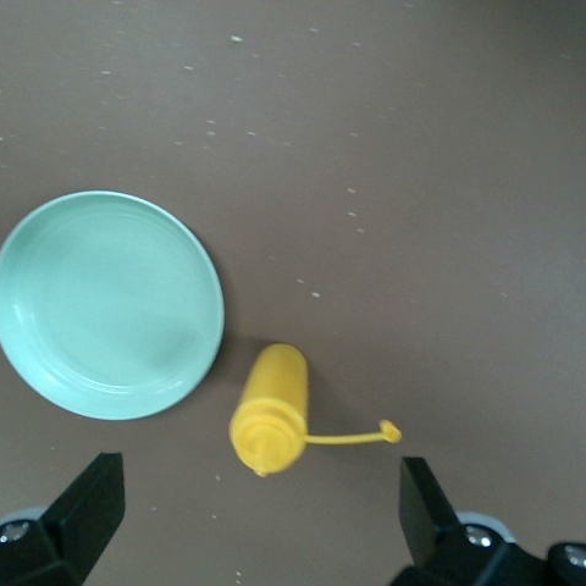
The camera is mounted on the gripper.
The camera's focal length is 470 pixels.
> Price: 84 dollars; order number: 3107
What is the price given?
The price is 84 dollars.
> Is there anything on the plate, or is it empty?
It is empty
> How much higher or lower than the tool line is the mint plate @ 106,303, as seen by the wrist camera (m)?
up: 0.022
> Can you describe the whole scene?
A pale turquoise round plate is on the left of a plain brownish-grey surface, with a yellow squeeze bottle to its lower right. The bottle has a strap with a small cap sticking out to the side. Two dark gripper fingers reach in from the bottom corners, and small light specks are scattered over the surface.
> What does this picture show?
A mint-coloured plate and a yellow squeeze bottle sit on a brownish-grey surface, with two black gripper fingers at the bottom edge.
